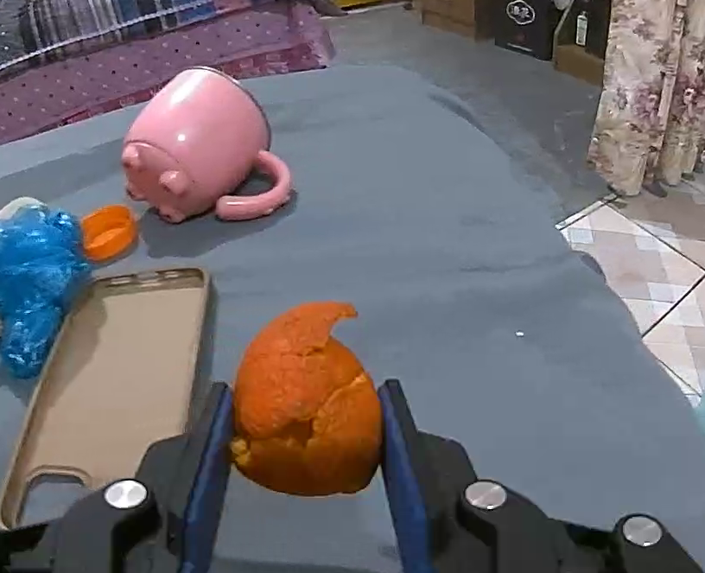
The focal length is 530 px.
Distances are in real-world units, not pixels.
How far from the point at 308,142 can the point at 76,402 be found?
0.770 ft

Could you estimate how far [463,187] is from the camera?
0.308 metres

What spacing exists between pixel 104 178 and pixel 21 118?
0.859 m

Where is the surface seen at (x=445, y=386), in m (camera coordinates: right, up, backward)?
(0.037, -0.039, -0.206)

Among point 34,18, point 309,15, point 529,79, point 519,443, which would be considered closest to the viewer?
point 519,443

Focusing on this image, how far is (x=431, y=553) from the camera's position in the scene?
68mm

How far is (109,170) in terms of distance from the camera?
34.7 cm

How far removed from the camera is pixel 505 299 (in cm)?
23.7

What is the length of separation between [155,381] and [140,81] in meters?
1.055

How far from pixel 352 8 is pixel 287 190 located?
2787 mm

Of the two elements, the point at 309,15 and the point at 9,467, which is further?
the point at 309,15

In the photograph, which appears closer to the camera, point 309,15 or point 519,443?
point 519,443

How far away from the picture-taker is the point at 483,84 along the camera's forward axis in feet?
5.629

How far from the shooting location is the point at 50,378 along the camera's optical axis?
0.213 metres

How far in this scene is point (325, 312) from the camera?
4.74 inches

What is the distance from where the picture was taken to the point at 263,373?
0.347 ft

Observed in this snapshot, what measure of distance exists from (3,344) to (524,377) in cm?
23.5

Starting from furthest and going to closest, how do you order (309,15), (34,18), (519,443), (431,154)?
(309,15), (34,18), (431,154), (519,443)

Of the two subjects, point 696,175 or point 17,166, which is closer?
point 17,166

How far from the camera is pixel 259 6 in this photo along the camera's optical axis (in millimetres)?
1093

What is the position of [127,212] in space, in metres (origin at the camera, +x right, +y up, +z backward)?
(-0.135, 0.044, -0.298)

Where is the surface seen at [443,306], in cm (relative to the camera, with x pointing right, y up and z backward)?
(4.1, -0.9, -23.8)

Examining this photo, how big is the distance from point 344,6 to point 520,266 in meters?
2.822
